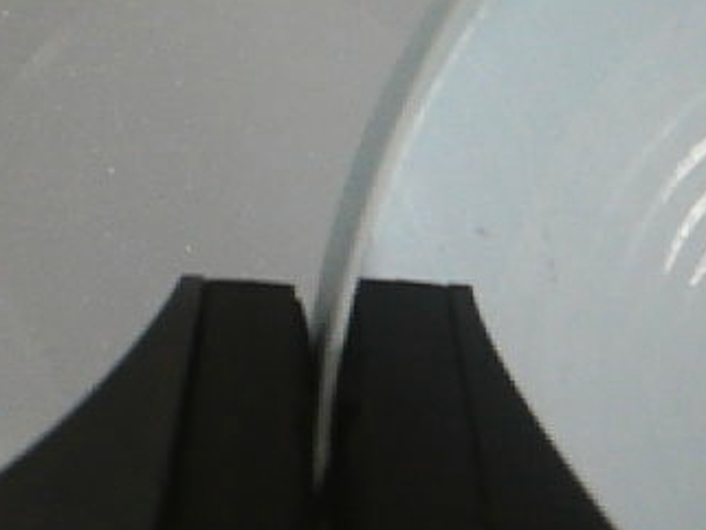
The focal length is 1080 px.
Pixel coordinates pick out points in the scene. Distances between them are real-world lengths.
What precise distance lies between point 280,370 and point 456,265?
0.04 m

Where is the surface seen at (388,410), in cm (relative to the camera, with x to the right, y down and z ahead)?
(0.3, 1.2, 9.4)

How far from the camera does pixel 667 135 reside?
148 millimetres

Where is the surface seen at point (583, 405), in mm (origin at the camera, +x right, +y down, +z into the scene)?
(31, 19, 151)

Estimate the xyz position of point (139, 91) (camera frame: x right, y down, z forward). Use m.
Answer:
(-0.044, -0.036, 0.220)

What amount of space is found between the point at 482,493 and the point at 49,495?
3.2 cm

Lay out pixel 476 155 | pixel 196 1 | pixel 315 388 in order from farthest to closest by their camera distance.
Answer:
pixel 196 1 → pixel 476 155 → pixel 315 388

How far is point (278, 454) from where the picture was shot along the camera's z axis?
8.9 cm

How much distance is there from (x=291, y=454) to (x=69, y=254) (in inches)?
5.47

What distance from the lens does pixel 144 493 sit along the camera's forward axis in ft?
0.26

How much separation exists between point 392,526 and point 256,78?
0.16m

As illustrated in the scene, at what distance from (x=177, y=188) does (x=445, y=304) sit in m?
0.12

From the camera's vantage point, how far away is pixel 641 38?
14.5 cm

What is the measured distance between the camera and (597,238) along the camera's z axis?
0.15 m

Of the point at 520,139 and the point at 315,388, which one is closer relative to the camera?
the point at 315,388

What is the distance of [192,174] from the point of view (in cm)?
22.7

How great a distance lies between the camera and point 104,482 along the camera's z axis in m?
0.08

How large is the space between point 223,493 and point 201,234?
0.15m

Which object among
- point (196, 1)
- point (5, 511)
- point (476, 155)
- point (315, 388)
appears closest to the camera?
point (5, 511)

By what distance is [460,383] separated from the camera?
99 mm

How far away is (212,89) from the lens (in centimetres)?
22.7

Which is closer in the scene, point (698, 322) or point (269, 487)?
point (269, 487)

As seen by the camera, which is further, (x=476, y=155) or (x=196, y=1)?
(x=196, y=1)
